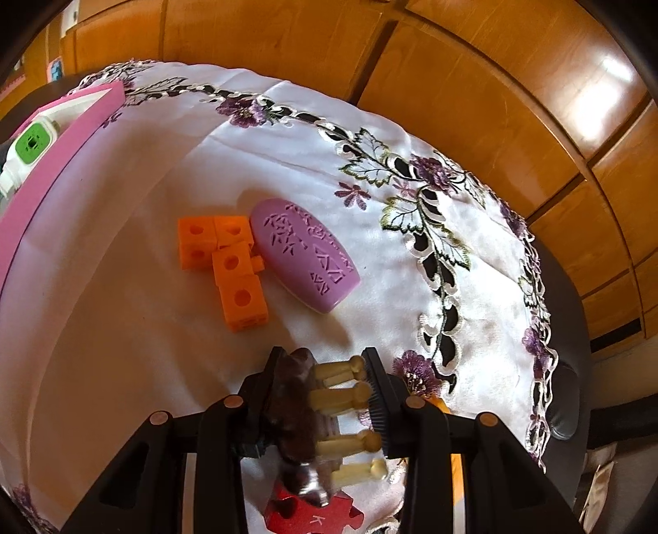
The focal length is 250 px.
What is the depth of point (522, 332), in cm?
19.5
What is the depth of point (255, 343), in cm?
12.3
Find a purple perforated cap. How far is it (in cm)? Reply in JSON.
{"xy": [298, 247], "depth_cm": 12.6}
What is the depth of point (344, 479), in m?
0.070
